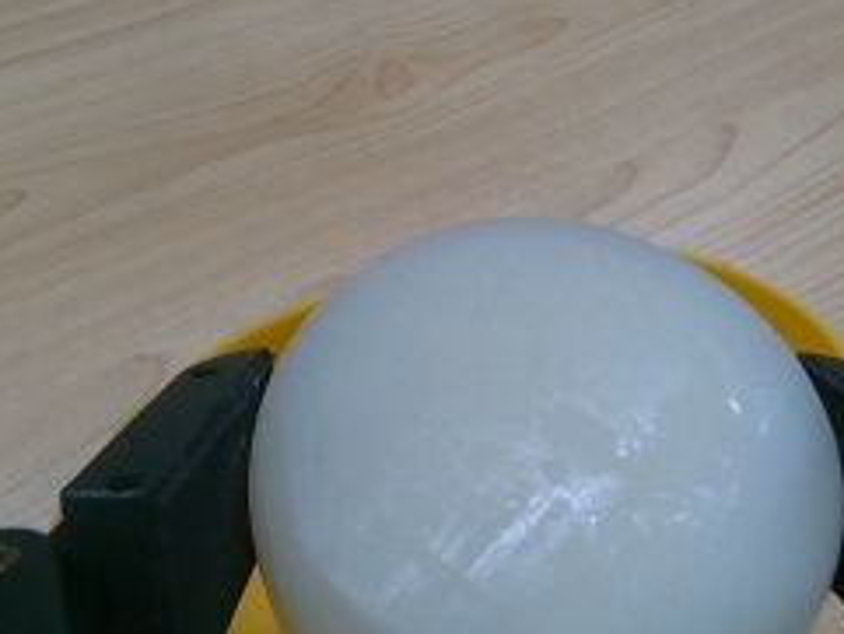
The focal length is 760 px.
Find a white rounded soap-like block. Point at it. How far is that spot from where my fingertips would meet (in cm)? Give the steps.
Where the fingertips would meet: pixel (520, 408), depth ≈ 11.4 cm
White rounded soap-like block: pixel (544, 474), depth ≈ 7.4 cm
Forward = object depth - fingertip depth = 7.4 - 11.4 = -4.0 cm
Right of the fingertips ≈ -0.1 cm
Down from the fingertips ≈ 0.4 cm
Distance = sqrt(forward^2 + right^2 + down^2) = sqrt((-4.0)^2 + (-0.1)^2 + 0.4^2) = 4.0 cm
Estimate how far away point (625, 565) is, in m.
0.071
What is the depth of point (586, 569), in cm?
7.1
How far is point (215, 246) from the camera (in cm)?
19.4
